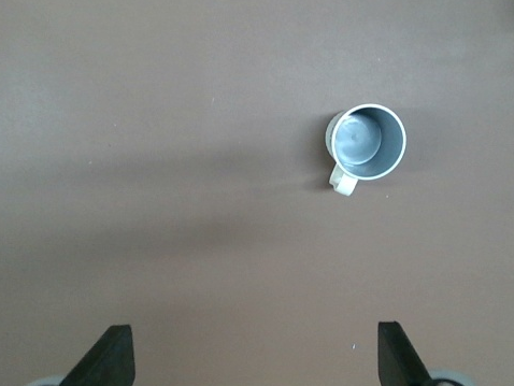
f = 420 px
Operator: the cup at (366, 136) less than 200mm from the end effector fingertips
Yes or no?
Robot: No.
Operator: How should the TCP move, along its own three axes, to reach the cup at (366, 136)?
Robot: Right: 122mm, up: 70mm, forward: 393mm.
